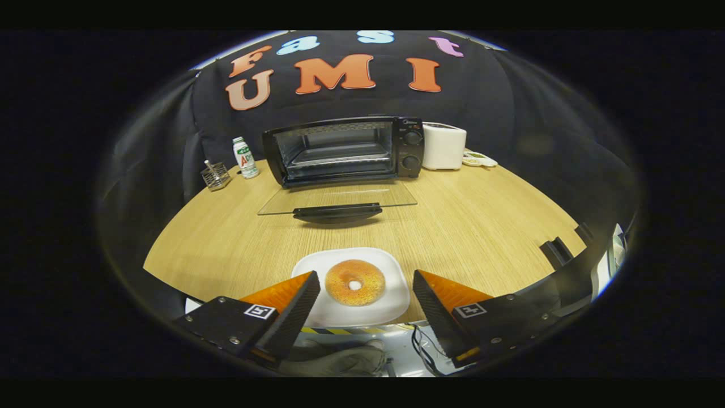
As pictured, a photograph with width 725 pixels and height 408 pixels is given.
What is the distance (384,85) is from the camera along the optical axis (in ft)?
2.274

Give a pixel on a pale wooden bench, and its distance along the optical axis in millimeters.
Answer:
[481,226], 285 millimeters

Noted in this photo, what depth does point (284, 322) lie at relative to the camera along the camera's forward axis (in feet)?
0.241

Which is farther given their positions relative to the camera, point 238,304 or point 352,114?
point 352,114

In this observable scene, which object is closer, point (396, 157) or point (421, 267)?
point (421, 267)

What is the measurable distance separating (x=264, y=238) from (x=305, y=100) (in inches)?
33.45

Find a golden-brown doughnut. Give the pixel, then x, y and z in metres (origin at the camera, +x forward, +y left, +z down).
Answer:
(355,282), at (0.198, 0.014, 0.093)

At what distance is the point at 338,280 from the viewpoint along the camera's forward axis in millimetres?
194

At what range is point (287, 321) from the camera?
7.8 cm

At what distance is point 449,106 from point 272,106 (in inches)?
36.98

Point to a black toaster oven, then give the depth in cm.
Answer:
(342,150), 48.8 cm

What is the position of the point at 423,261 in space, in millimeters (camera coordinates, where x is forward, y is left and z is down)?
(235, -76, 78)

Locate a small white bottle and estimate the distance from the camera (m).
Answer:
(245, 157), 0.511 m

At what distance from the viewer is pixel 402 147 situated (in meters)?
0.370

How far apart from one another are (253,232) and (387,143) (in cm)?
37.2

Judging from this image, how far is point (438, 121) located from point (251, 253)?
998 millimetres

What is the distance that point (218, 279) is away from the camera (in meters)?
0.197

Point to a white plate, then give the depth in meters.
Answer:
(396, 297), 0.189 meters

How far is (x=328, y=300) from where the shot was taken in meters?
0.190

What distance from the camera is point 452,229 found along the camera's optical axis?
28.7 centimetres

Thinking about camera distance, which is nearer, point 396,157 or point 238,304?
point 238,304

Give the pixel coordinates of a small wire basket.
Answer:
(216,175)

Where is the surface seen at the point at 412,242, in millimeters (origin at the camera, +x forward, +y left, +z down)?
(268, -67, 53)
